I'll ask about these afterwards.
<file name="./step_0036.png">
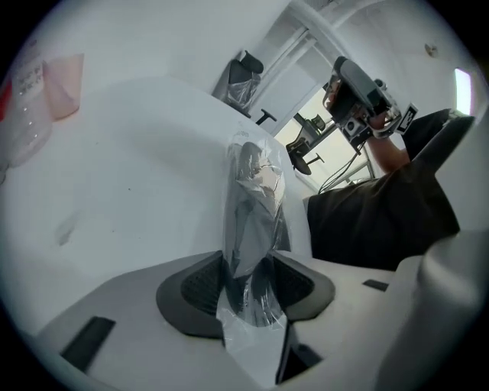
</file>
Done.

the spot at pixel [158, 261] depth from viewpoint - 0.084 m
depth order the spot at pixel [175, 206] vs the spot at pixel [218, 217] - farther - the spot at pixel [218, 217]
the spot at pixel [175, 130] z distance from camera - 0.171 m
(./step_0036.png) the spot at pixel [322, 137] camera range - 1.998 m
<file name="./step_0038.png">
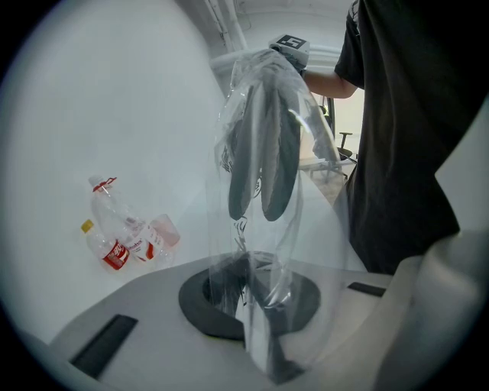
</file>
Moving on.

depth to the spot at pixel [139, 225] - 0.234 m
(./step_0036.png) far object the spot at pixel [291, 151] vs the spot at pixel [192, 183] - the spot at pixel [291, 151]
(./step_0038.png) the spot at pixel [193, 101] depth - 0.642 m
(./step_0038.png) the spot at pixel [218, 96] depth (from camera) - 1.209 m
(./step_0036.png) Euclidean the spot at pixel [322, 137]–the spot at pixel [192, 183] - 2.776 m
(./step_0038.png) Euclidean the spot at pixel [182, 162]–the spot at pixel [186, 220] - 0.286 m
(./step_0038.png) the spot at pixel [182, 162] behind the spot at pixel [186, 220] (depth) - 0.073 m
